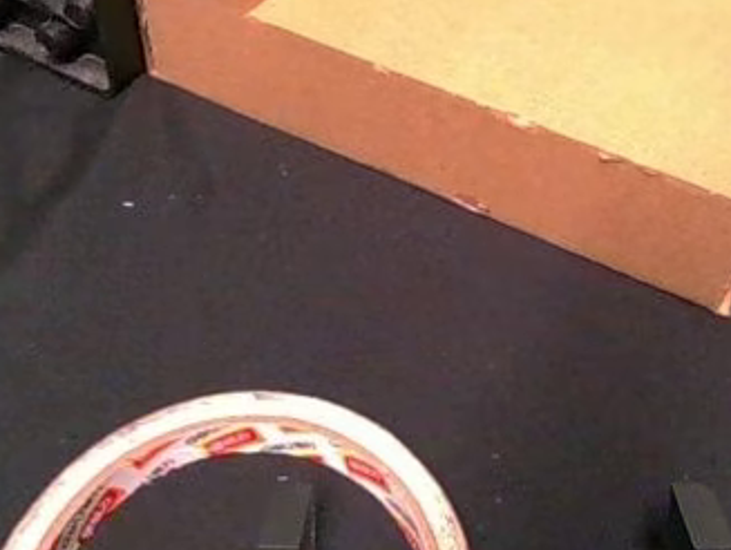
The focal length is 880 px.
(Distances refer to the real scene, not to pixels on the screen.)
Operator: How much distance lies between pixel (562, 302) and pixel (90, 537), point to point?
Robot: 12.6 cm
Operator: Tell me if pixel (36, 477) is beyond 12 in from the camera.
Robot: no
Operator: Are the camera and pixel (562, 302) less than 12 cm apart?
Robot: no
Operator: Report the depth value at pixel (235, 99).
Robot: 28.0 cm
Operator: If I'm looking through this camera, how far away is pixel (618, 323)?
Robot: 22.9 cm
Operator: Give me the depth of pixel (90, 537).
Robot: 19.0 cm
